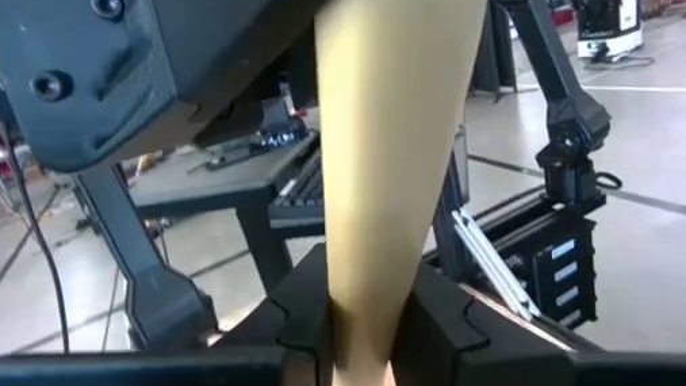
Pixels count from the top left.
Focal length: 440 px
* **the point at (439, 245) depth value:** 601 millimeters
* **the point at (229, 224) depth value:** 3143 millimeters
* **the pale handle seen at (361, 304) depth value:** 76 millimeters
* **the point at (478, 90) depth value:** 4422 millimeters
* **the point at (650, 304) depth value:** 1598 millimeters
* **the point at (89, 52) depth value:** 75 millimeters
